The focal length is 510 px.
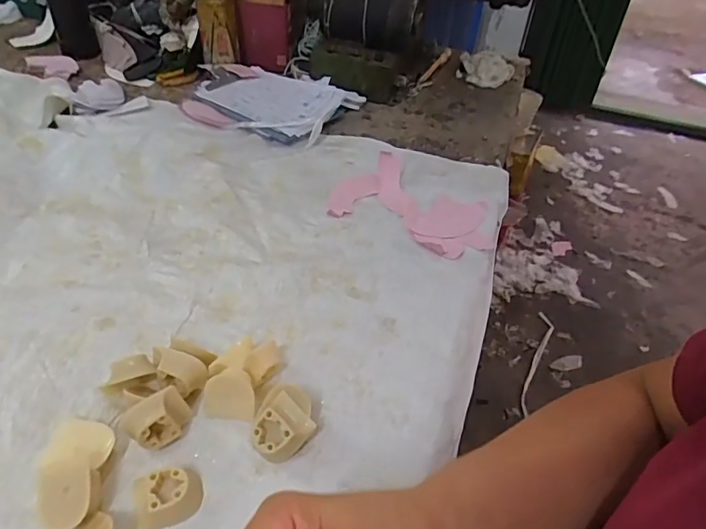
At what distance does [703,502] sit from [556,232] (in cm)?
174.0

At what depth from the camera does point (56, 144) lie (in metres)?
0.668

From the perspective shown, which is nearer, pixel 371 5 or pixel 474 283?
pixel 474 283

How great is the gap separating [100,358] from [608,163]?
2318 millimetres

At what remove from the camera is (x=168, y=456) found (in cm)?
40.9

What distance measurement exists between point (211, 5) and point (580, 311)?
4.267 ft

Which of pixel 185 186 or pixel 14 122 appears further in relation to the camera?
pixel 14 122

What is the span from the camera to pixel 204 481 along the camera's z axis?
39.5 cm

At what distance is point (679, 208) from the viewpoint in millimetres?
1949

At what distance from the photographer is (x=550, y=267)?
1659mm

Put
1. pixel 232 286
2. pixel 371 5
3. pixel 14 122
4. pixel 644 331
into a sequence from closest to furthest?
pixel 232 286
pixel 14 122
pixel 371 5
pixel 644 331

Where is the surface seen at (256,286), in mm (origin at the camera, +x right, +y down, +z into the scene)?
(-103, 23, 544)

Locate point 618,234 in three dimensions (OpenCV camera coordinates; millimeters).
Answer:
(950, -106, 1822)

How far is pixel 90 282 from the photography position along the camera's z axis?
536 mm

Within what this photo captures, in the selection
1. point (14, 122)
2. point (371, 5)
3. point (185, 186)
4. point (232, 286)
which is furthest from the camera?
point (371, 5)

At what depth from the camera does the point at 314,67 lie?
34.65 inches

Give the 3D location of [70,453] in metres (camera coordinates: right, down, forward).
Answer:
(-0.212, 0.142, 0.382)

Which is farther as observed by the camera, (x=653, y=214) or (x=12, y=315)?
(x=653, y=214)

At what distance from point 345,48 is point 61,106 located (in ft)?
1.472

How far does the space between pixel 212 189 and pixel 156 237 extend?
0.099 metres

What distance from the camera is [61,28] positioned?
91.8 cm

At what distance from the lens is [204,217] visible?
616mm

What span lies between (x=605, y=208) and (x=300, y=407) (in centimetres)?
186.1
